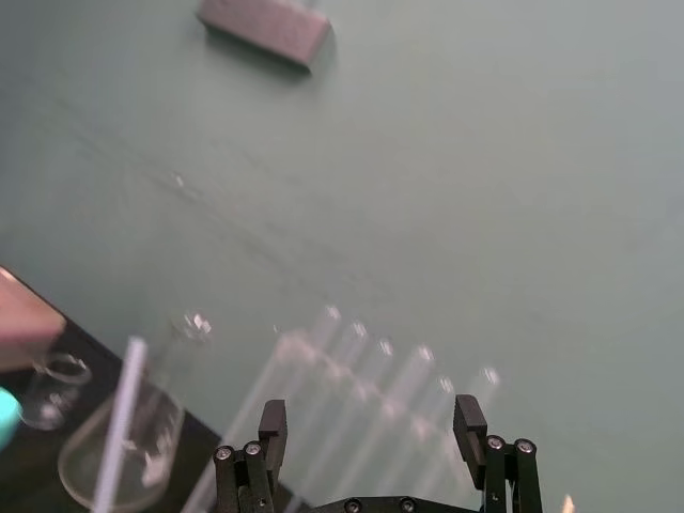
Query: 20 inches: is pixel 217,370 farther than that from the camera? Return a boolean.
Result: True
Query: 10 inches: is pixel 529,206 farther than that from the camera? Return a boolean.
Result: True
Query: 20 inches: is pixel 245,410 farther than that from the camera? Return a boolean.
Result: False
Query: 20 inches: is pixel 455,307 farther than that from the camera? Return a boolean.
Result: True
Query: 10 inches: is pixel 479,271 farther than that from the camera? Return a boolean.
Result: True
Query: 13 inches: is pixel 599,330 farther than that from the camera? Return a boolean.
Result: True
